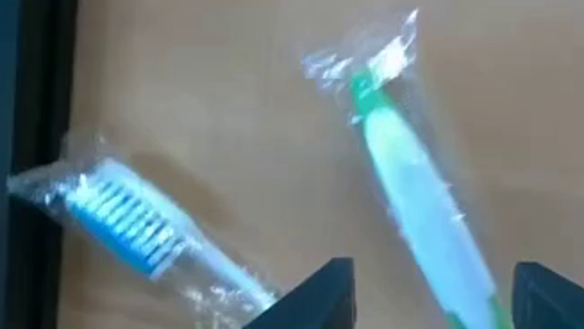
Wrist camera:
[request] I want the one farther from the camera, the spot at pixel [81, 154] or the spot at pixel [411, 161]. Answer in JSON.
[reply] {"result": "spot at pixel [81, 154]"}
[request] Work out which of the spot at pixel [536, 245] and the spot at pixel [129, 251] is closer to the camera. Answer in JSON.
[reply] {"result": "spot at pixel [536, 245]"}
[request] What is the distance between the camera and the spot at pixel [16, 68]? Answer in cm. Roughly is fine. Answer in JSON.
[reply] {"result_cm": 15}
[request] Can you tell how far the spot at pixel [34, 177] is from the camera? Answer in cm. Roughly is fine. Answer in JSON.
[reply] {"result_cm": 15}
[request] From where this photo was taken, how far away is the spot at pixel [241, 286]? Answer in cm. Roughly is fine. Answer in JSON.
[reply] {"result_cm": 15}
